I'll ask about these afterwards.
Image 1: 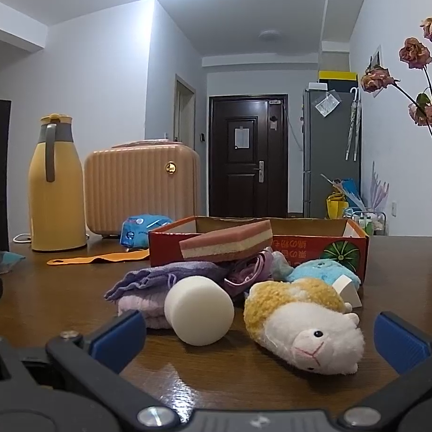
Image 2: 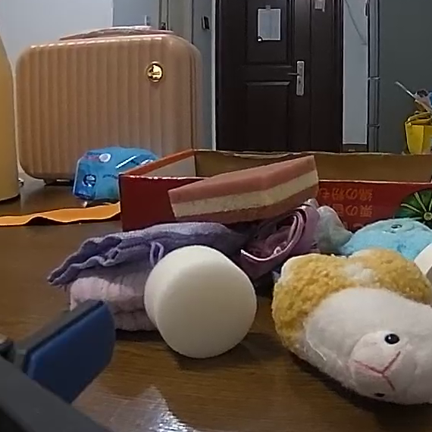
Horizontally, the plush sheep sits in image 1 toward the right.
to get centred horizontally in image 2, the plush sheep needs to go left.
